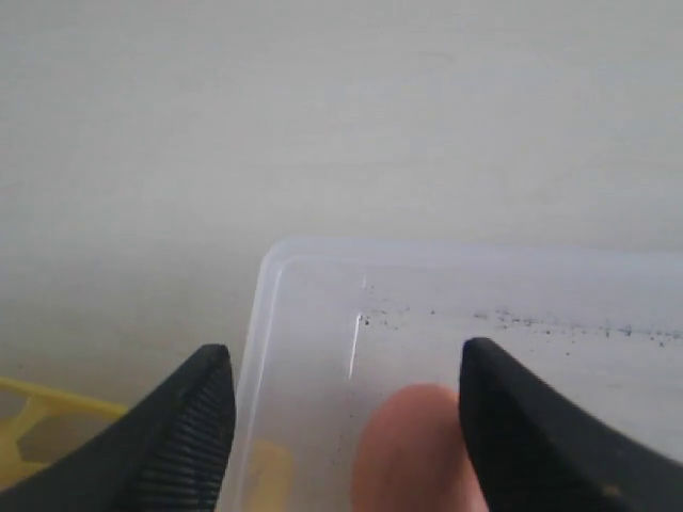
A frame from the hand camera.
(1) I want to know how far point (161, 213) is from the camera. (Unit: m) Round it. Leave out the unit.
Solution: 0.23
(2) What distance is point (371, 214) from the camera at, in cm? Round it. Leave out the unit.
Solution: 20
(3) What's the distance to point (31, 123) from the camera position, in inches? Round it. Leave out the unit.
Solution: 11
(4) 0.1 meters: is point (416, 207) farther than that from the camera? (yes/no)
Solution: Yes
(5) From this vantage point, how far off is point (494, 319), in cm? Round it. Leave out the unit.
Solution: 17
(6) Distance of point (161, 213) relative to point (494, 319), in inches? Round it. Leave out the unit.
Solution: 6
